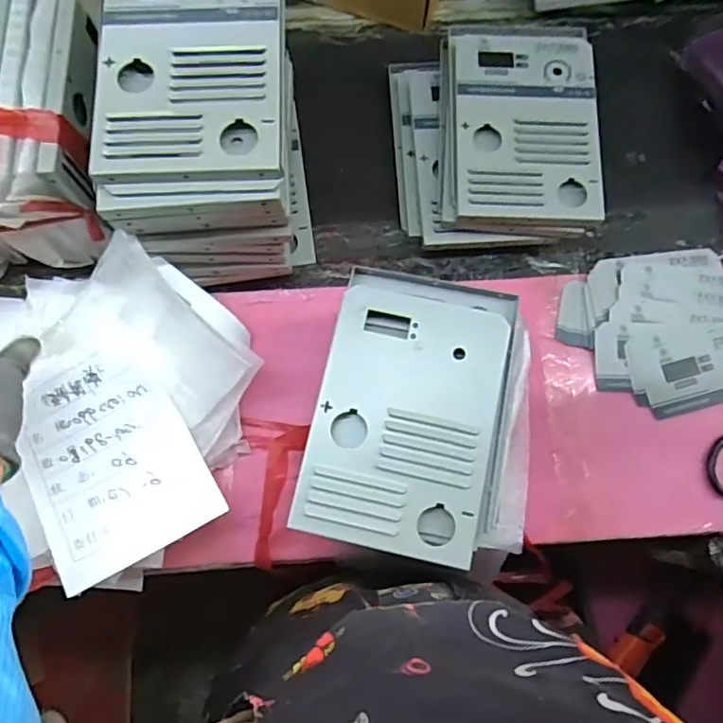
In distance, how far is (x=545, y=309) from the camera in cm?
63.7

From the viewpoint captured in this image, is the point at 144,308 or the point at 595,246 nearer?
the point at 144,308

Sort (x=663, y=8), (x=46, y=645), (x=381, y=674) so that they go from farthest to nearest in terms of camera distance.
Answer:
(x=46, y=645)
(x=663, y=8)
(x=381, y=674)

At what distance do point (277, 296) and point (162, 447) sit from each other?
0.20m

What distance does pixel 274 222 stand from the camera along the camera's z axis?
20.69 inches

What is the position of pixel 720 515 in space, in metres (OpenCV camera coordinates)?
(0.358, 0.153, 0.578)

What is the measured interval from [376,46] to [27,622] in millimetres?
1026

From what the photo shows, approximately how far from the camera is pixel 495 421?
19.08 inches

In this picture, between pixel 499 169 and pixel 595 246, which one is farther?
pixel 595 246

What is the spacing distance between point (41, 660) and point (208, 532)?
0.62m

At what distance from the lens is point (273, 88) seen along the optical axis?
472 mm

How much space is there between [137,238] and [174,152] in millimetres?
100

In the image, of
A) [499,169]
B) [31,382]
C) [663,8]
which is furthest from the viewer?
[663,8]

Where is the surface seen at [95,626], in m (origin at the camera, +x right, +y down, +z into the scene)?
(-0.455, 0.453, 0.988)

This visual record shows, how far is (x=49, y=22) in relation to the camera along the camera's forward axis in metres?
0.55

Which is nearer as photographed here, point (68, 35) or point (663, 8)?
point (68, 35)

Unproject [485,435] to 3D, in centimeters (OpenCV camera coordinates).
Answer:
(10.4, 6.2, 48.2)

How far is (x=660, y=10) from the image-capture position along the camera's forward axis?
0.78 meters

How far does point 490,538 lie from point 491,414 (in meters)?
0.11

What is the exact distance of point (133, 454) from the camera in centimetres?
53.4

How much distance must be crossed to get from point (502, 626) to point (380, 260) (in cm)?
42.5

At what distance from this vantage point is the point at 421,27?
739 millimetres

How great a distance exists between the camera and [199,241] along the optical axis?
1.801ft
